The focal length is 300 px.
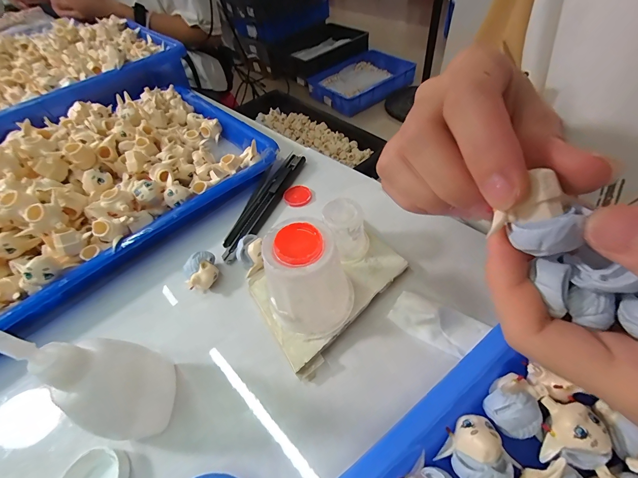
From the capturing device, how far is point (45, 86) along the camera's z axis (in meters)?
0.35

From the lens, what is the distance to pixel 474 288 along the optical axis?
20.2cm

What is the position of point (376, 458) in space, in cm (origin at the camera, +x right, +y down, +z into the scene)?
(2.6, 9.9, 13.4)

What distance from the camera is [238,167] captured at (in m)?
0.29

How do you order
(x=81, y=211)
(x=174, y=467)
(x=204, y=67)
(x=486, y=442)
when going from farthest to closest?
(x=204, y=67)
(x=81, y=211)
(x=174, y=467)
(x=486, y=442)

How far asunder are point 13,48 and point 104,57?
175 millimetres

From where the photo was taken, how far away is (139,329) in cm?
21.2

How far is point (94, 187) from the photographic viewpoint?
244mm

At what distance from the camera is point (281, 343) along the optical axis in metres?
0.19

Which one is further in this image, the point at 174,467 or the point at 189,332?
the point at 189,332

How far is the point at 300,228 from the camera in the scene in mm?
163

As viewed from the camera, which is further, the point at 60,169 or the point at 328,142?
the point at 328,142

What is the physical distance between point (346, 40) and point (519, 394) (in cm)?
230.5

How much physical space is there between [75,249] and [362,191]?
239 mm

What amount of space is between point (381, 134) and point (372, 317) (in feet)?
5.43

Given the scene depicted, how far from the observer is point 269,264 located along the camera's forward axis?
15.2 cm

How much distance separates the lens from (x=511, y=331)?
4.19 inches

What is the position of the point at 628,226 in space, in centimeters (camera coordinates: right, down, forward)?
(8.7, -0.4, 8.4)

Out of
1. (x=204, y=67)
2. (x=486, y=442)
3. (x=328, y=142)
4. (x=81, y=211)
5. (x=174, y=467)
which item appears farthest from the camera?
(x=204, y=67)

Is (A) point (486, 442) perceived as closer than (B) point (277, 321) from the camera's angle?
Yes

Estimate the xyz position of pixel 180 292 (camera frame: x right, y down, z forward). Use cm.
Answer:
(-10.7, 4.1, 22.8)

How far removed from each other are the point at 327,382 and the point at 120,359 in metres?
0.11

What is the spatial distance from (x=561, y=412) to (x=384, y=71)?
227.3 centimetres
